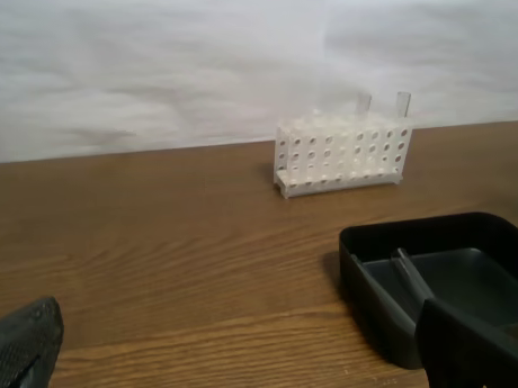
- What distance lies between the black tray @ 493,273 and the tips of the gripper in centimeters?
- 37.0 centimeters
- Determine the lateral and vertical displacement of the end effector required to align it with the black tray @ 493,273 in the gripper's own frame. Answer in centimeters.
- right: 24.1 centimeters; down: 16.4 centimeters
